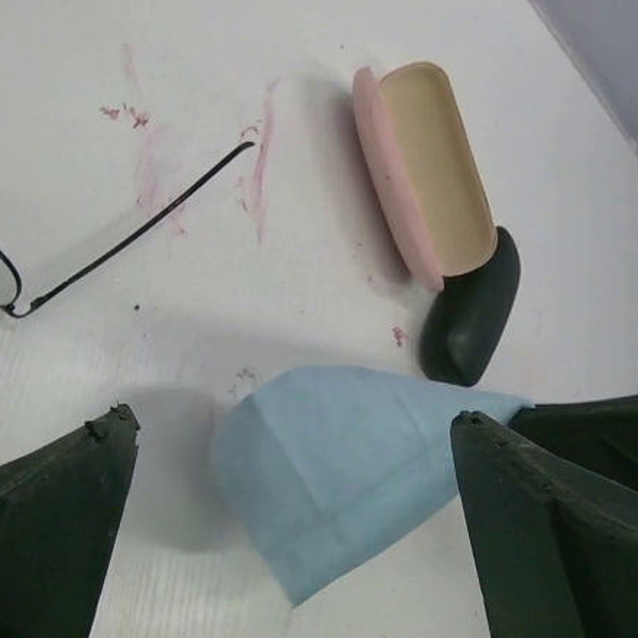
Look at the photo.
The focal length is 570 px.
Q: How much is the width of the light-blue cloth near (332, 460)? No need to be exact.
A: The span of the light-blue cloth near (332, 460) from edge to edge is 11 cm.
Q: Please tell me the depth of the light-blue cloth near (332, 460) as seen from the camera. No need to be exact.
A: From the viewpoint of this photo, the light-blue cloth near (332, 460) is 24 cm away.
